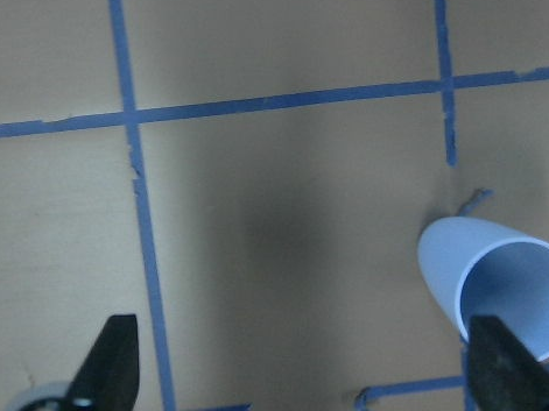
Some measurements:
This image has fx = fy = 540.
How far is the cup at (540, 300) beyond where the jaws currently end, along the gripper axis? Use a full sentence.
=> To be level with the cup at (540, 300), the gripper must still advance 9.3 in.
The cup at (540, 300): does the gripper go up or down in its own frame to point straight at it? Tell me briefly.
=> You'd move down.
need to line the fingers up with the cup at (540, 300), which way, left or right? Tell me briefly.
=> Measured against the claw, the cup at (540, 300) lies right.
